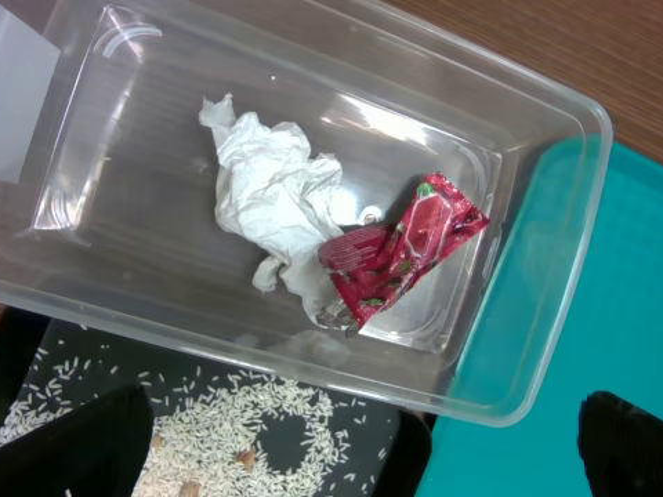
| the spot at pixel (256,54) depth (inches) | 12.0 |
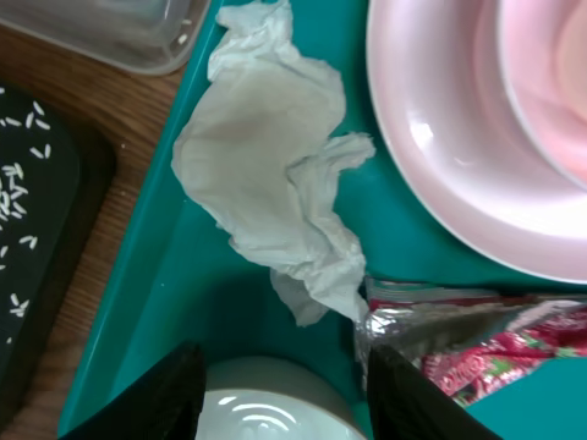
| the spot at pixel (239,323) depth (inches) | 7.3 |
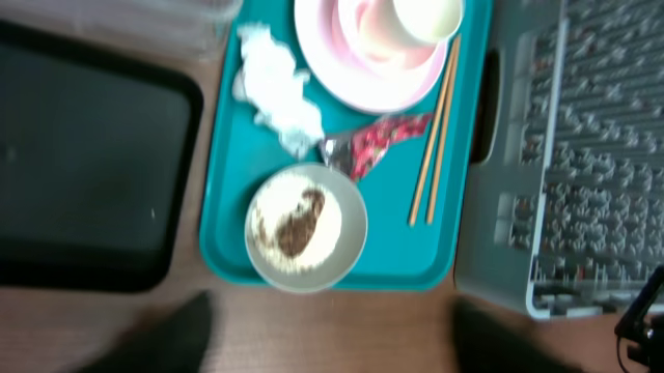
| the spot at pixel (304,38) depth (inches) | 12.9 |
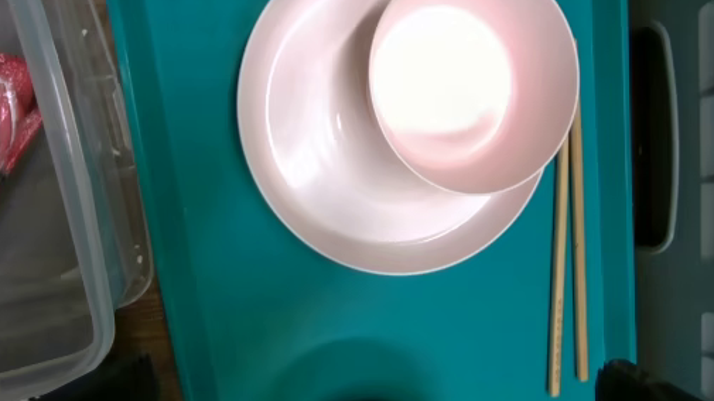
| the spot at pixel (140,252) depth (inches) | 10.0 |
